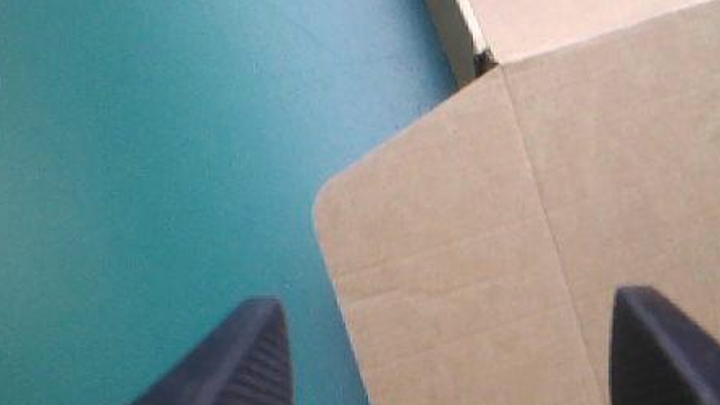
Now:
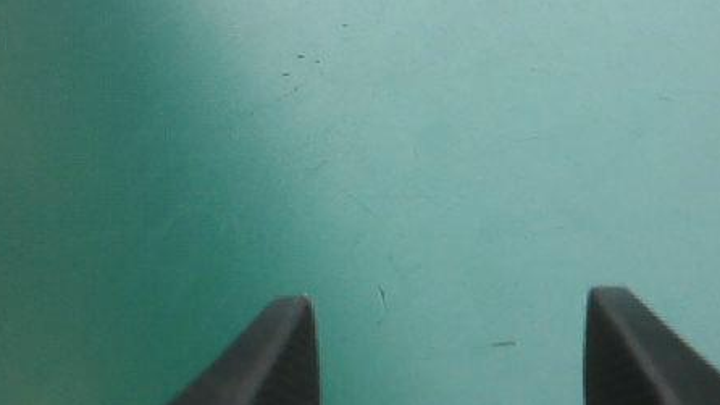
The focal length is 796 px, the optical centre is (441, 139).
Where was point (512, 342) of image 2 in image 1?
out of view
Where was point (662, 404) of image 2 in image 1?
on the gripper
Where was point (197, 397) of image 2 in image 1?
on the gripper
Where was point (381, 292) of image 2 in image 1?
out of view
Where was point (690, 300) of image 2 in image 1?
out of view
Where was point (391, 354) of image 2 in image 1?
out of view
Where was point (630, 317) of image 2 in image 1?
on the gripper
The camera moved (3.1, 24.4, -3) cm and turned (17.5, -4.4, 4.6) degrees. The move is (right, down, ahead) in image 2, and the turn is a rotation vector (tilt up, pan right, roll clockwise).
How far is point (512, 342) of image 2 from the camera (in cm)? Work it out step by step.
In image 1: out of view, so can't triangulate
Depth ≈ 28.2 cm
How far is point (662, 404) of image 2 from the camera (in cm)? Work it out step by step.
In image 1: it moves with the camera, so can't triangulate
Depth ≈ 8.4 cm
